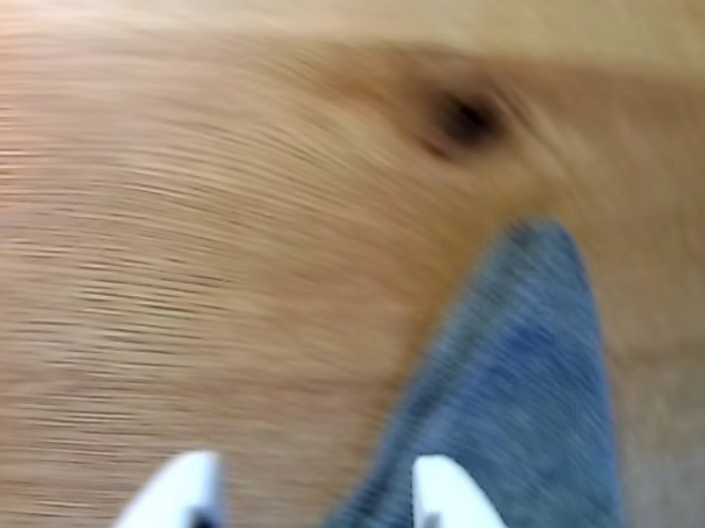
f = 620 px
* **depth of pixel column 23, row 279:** 161 millimeters.
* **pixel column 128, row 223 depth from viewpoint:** 169 millimeters.
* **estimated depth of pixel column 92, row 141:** 167 millimeters.
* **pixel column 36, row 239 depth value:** 162 millimeters.
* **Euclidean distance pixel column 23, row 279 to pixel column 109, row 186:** 38 millimeters.
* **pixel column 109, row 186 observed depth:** 168 millimeters.
